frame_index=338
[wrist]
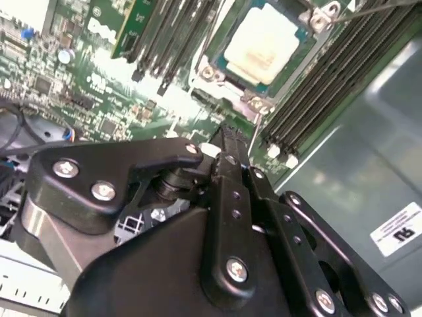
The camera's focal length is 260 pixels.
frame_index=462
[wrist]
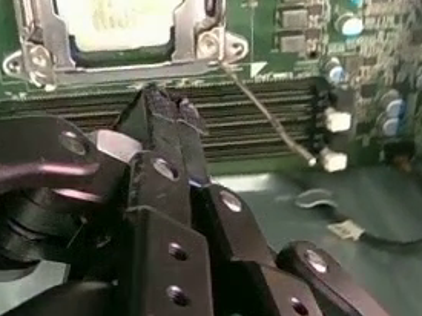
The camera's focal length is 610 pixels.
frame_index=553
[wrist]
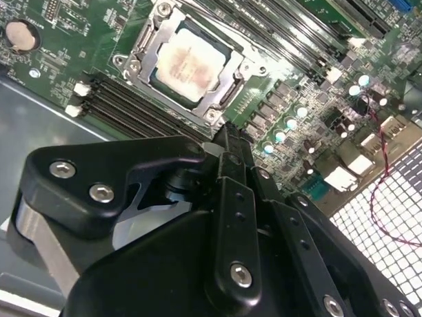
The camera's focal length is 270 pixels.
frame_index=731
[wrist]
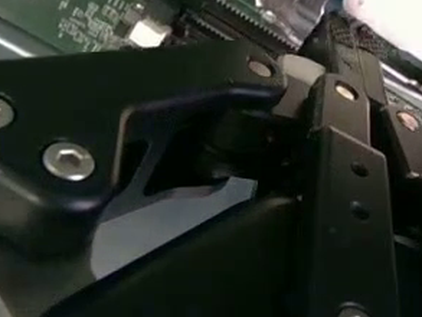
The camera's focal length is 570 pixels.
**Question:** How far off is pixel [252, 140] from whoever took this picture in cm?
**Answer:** 10.9

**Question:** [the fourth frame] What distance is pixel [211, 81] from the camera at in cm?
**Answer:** 10.0

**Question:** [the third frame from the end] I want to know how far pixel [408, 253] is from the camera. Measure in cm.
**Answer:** 25.0

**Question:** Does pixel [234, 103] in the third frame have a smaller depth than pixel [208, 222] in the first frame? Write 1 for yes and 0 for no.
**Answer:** 0

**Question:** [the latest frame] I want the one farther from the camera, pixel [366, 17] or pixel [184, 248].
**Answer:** pixel [366, 17]

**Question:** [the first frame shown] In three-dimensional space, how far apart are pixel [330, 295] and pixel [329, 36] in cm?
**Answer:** 18.0

